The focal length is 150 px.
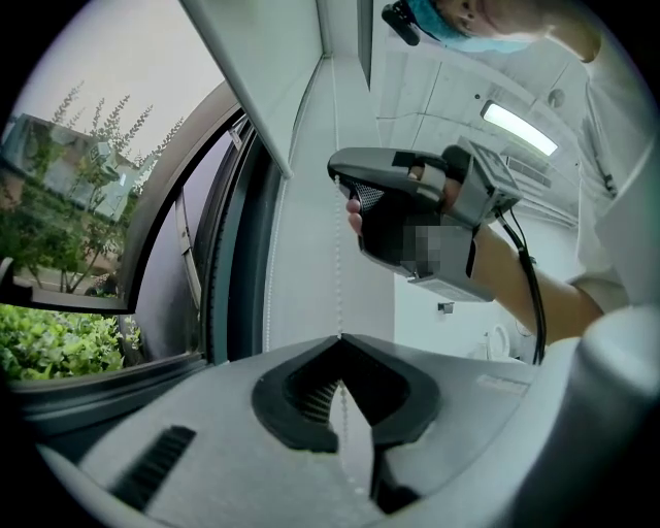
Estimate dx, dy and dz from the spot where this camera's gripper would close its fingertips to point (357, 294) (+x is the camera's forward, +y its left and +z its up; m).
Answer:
(0.139, -0.032, 0.001)

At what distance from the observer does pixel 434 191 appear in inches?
4.10

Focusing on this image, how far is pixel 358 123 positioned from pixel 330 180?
217 mm

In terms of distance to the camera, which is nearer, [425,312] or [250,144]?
[250,144]

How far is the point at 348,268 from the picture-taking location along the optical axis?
25.9 cm

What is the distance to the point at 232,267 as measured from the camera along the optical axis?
24.3cm

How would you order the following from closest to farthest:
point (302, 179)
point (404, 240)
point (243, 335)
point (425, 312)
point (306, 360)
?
point (306, 360), point (404, 240), point (243, 335), point (302, 179), point (425, 312)

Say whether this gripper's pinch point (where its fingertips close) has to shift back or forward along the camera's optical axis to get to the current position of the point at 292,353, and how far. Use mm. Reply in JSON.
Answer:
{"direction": "back", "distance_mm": 29}

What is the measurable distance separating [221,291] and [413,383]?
253mm

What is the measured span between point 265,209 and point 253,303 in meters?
0.165

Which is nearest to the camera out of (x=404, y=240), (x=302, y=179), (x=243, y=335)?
(x=404, y=240)

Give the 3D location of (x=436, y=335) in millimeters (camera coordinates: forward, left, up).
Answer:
(1540, -1225, -869)

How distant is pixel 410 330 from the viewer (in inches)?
62.88

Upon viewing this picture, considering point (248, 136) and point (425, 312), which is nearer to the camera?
point (248, 136)

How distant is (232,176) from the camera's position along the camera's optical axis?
0.752 feet

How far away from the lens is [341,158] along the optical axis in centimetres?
13.0

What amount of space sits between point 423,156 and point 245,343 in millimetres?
332

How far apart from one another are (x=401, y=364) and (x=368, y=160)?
0.149 meters

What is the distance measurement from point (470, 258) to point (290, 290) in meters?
0.251

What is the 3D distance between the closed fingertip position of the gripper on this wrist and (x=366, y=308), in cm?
14.3

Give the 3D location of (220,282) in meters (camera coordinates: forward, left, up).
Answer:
(0.202, 0.169, -0.029)

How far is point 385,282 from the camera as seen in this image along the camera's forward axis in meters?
0.248

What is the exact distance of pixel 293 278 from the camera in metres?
0.267

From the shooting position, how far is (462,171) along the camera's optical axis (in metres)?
0.094

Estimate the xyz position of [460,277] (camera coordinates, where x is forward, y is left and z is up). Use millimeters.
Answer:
(90, -89, -11)

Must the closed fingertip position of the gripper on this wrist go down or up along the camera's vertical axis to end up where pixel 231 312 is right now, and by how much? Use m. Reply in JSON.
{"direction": "down", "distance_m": 0.033}

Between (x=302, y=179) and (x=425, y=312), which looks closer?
(x=302, y=179)
